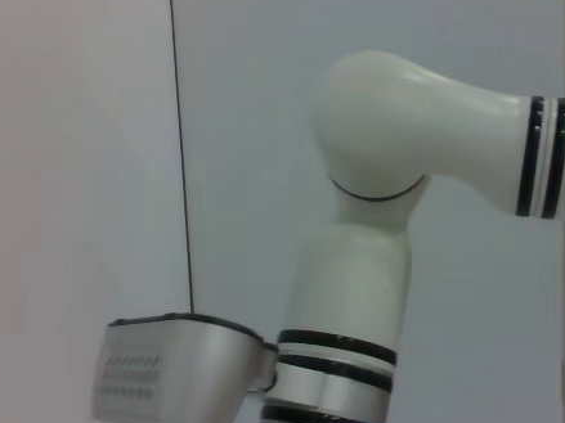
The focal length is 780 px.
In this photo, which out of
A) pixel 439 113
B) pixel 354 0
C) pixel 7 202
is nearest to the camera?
pixel 439 113

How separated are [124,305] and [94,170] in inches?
4.98

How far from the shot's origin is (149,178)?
0.759 m

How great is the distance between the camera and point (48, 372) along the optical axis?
62.2 centimetres

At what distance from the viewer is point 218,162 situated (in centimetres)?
80.6

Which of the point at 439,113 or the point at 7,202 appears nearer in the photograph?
the point at 439,113

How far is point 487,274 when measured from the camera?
29.14 inches

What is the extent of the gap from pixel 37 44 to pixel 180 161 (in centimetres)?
22.2

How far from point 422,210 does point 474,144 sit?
1.346 ft

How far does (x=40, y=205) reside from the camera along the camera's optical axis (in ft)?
2.031

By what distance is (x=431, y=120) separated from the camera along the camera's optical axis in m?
0.348

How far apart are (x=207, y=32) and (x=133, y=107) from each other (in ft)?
0.385

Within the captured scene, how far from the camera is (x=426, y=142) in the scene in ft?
1.148

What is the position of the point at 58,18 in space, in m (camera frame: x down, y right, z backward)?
(-0.154, -0.178, -0.644)

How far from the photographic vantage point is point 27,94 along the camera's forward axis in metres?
0.608

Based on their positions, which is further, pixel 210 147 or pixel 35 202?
pixel 210 147

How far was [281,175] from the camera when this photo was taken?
31.17 inches

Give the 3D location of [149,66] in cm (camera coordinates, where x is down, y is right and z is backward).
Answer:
(-13.9, -12.6, -76.4)

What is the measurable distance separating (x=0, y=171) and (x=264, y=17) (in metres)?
0.315

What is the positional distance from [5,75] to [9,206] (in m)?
0.095

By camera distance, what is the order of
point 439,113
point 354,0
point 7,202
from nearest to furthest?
point 439,113 → point 7,202 → point 354,0

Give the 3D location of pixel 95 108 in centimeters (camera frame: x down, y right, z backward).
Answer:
(-8.8, -15.9, -68.6)
